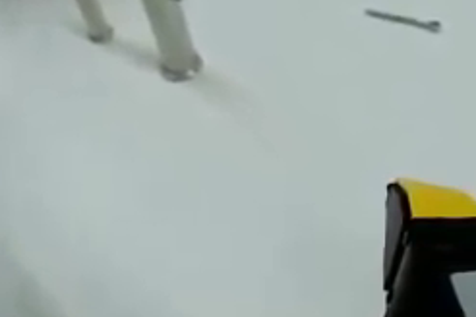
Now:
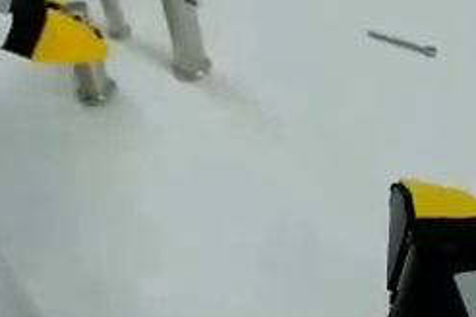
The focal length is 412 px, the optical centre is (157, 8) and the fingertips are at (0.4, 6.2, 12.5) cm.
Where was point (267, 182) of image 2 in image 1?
[271, 183]
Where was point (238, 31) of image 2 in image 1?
[226, 23]
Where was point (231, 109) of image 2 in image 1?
[224, 105]
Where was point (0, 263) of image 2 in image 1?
[7, 260]
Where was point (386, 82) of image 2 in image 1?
[386, 63]
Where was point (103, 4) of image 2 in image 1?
[80, 7]
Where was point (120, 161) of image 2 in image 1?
[116, 162]
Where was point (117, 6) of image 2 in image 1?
[96, 8]
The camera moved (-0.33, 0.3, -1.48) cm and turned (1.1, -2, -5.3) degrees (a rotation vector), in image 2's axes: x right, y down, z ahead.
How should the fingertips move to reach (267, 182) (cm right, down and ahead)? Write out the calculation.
Match in image 1: (271, 183)
Lens distortion: significant, but it mostly cancels in the depth
Without the rotation = (271, 183) rotated by (-1.1, 2, 5.3) degrees = (270, 205)
Shift in y = 205 - 182 = 23 px
Pixels from centre = 205 - 8 = 197 px
Depth = (focal length · move down - pixels from centre · move ahead) / shift = (412 · 0.3 - 197 · (-1.48)) / 23 = (123.6 - (-291.56)) / 23 = 415.16 / 23 = 18.1 cm
Right of the camera ≈ 5.3 cm
Down from the camera ≈ 8.4 cm
Offset = (right, down, depth) - fingertips = (5.3, 8.4, 18.1) - (0.4, 6.2, 12.5) = (4.9, 2.2, 5.6) cm
Between the fingers? no
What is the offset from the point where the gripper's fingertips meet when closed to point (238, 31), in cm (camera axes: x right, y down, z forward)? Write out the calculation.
Match in image 1: (226, 23)
Lens distortion: small
Without the rotation = (226, 23) rotated by (-1.1, 2, 5.3) degrees = (239, 38)
Shift in y = 38 - 31 = 7 px, too small to triangulate
Depth ≈ 30.0 cm
Right of the camera = (x - centre x) · depth / focal length = (238 - 157) · 30.0 / 412 = 5.9 cm
Down from the camera = (y - centre y) · depth / focal length = (31 - 8) · 30.0 / 412 = 1.7 cm
Offset = (right, down, depth) - fingertips = (5.9, 1.7, 30.0) - (0.4, 6.2, 12.5) = (5.5, -4.5, 17.5) cm
Between the fingers? no
